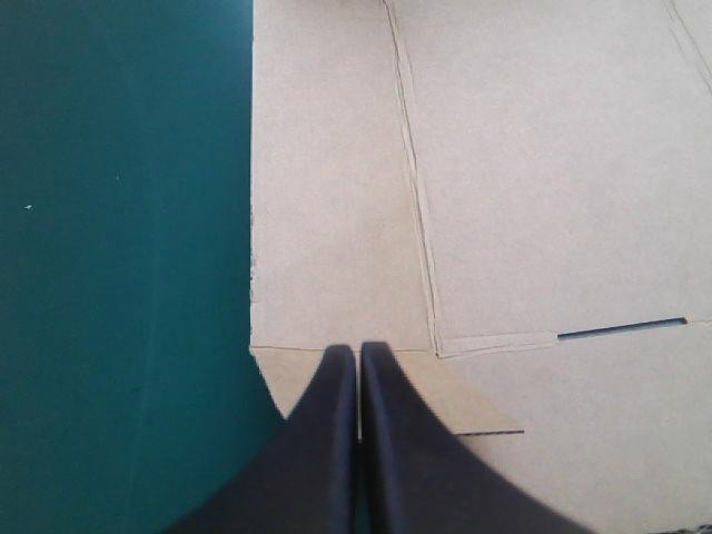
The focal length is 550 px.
Q1. How far off is the spot at pixel 17,457 from whoever took this picture?
A1. approx. 12 inches

Q2. Which one's further back, the spot at pixel 23,288 or the spot at pixel 394,292?
A2. the spot at pixel 23,288

Q3. More than 10 inches between the camera and the spot at pixel 97,300? (yes/no)
A3. yes

Q4. Compute the depth of the spot at pixel 247,287 in camera coordinates.
A4. approx. 13 inches

